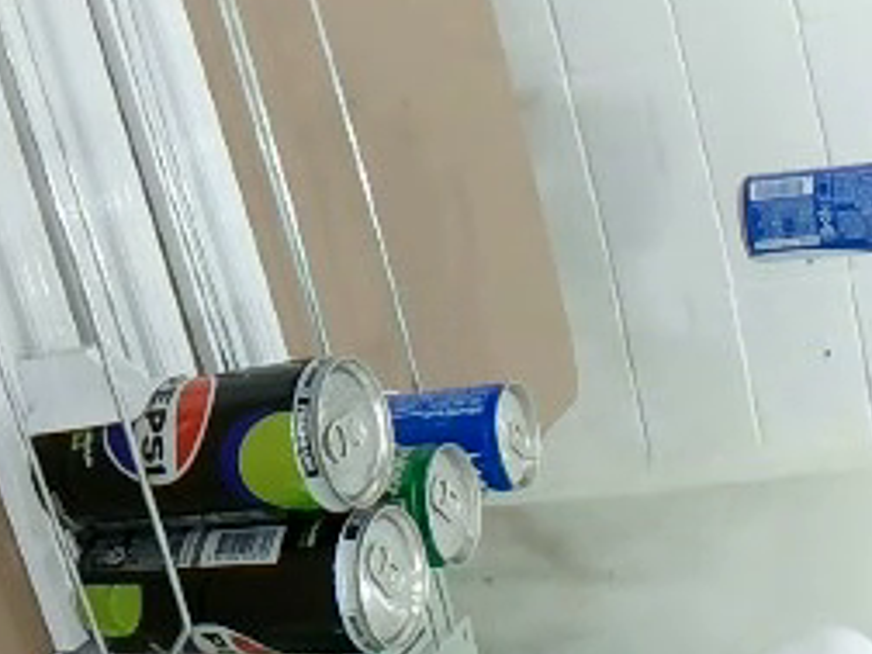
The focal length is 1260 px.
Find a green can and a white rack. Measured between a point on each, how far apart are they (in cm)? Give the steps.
Green can: at (434, 482), depth ≈ 50.1 cm
White rack: at (19, 15), depth ≈ 51.0 cm
Offset in the image plane ≈ 26.6 cm
Depth offset = 51.0 - 50.1 = 0.9 cm
Straight-line distance = sqrt(offset in the image plane^2 + depth offset^2) = sqrt(26.6^2 + 0.9^2) = 26.6 cm
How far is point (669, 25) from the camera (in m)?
1.81
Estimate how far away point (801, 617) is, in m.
1.96
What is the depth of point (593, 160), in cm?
195.3
